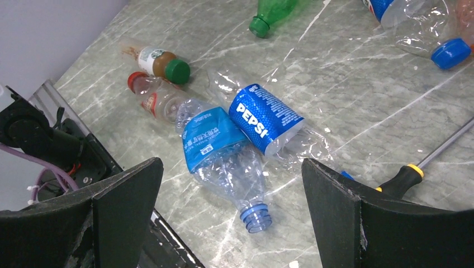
A rope from the camera is just long enough to reach the blue cap at pixel 451,52. Would it reach the orange bottle at pixel 160,63 too?
[1] yes
[2] no
[2]

If they were exactly equal in size, which would fill less of the frame: the blue cap at pixel 451,52 or the orange bottle at pixel 160,63?
[1] the orange bottle
[2] the blue cap
[1]

From the camera's perspective, is 'to the right of the blue cap at pixel 451,52' a wrong description of where the orange bottle at pixel 160,63 is?
[1] yes
[2] no
[1]

If you walked around to the far side and faced the camera, would the blue cap at pixel 451,52 be on your right or left relative to the orange bottle at pixel 160,63?
[1] left
[2] right
[1]

